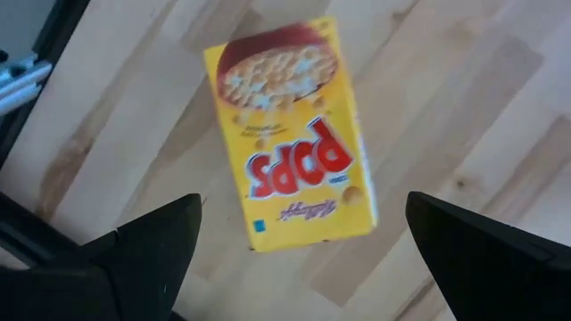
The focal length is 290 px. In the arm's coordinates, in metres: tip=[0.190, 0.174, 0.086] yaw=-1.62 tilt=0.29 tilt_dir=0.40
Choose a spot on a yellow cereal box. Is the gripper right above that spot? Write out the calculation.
Yellow cereal box: at (294, 160)
Spot straight below the gripper: (315, 182)
Offset right in the picture ≈ -0.013 m
Offset up in the picture ≈ 0.012 m
Picture right, in the arm's axes = (cos(yaw), sin(yaw)) = (cos(-1.62), sin(-1.62)) = (-0.049, -0.999)
Picture up, in the arm's axes = (-sin(yaw), cos(yaw)) = (0.999, -0.049)
Move = offset right · picture right + offset up · picture up = -0.013 · (-0.049, -0.999) + 0.012 · (0.999, -0.049) = (0.013, 0.012) m
Target = tip + move = (0.190, 0.174) + (0.013, 0.012) = (0.203, 0.186) m
Length of the move = √(0.013² + 0.012²) = 0.018 m
Lined up (within 0.02 m)? 0.018 < 0.02, so yes
